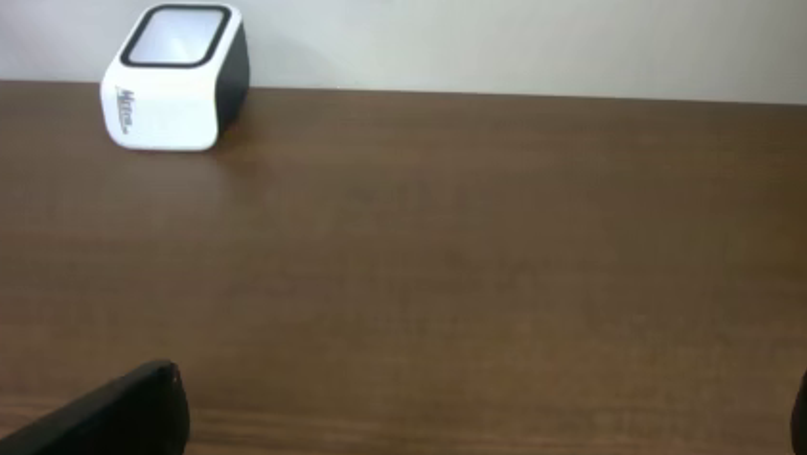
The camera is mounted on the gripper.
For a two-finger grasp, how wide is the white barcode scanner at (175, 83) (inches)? Somewhere near 4.5 in.
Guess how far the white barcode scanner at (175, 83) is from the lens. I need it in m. Somewhere near 0.484 m.
